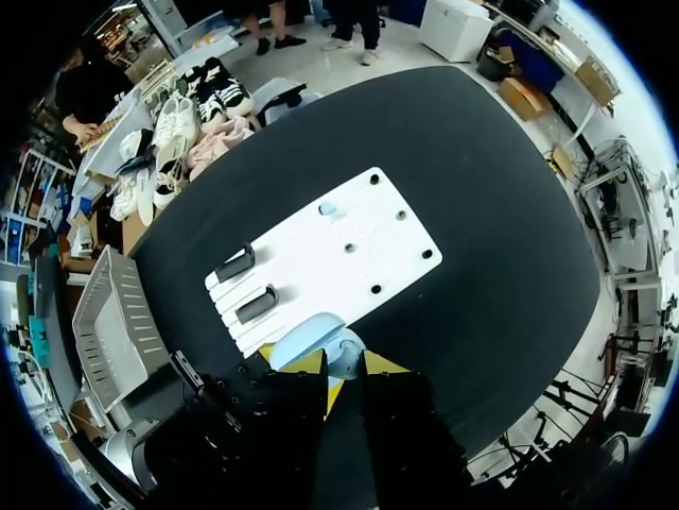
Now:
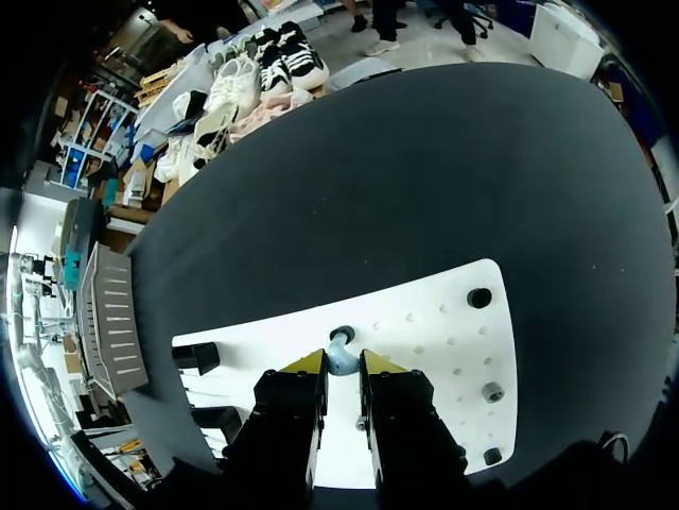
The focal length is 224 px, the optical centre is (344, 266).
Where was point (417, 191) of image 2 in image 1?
[337, 152]
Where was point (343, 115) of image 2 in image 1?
[294, 127]
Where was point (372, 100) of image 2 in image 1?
[307, 117]
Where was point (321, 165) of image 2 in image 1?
[290, 151]
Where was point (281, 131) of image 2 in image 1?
[260, 140]
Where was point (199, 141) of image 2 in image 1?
[162, 170]
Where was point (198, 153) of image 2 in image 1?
[161, 180]
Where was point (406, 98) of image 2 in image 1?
[324, 113]
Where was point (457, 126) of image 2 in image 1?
[350, 122]
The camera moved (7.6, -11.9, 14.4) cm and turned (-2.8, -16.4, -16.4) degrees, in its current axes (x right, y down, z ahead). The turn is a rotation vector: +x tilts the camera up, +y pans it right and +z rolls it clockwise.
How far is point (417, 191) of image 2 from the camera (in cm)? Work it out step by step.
In image 1: (337, 152)
Lens distortion: too large to triangulate
Estimated depth ≈ 13.3 cm
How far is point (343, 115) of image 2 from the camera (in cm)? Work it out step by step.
In image 1: (294, 127)
Lens distortion: too large to triangulate
Estimated depth ≈ 15.6 cm
